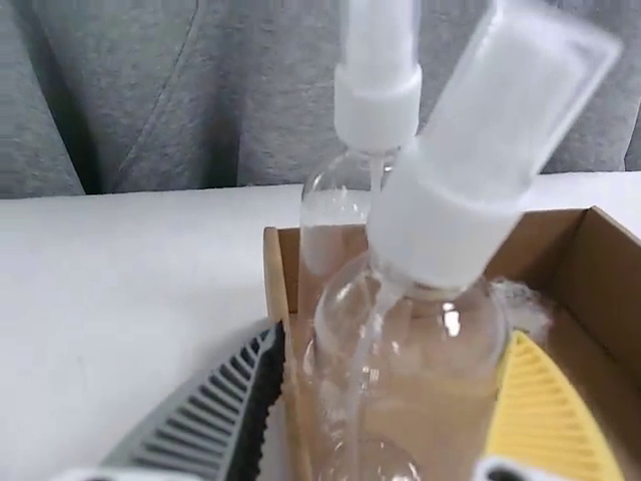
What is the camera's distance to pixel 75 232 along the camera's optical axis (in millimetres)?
259

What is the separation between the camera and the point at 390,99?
0.124 metres

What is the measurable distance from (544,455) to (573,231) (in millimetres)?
170

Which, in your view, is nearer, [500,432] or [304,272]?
[500,432]

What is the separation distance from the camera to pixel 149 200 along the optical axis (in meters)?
0.288

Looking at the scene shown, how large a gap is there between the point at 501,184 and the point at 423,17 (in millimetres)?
227

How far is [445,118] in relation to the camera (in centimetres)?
8.1

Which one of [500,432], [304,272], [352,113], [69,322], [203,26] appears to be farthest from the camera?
[203,26]

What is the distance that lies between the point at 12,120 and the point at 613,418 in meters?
0.367

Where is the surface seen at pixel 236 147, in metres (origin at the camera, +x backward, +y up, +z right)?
(-0.323, 0.067, -0.061)

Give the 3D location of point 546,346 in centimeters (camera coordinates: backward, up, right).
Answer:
(-20.8, -4.8, 10.3)

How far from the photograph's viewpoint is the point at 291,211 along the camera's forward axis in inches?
11.33

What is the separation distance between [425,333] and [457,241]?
0.022 meters

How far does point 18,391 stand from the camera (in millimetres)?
177

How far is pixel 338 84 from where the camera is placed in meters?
0.130

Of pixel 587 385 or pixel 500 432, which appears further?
pixel 587 385

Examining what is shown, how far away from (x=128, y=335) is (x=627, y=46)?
36.3 cm

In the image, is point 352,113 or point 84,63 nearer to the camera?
point 352,113

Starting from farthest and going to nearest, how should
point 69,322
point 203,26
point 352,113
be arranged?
point 203,26, point 69,322, point 352,113

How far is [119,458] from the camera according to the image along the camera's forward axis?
76mm

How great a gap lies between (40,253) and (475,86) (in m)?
0.245

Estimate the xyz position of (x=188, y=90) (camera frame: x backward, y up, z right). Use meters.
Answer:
(-0.298, 0.099, -0.087)

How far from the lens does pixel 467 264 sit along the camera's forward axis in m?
0.091
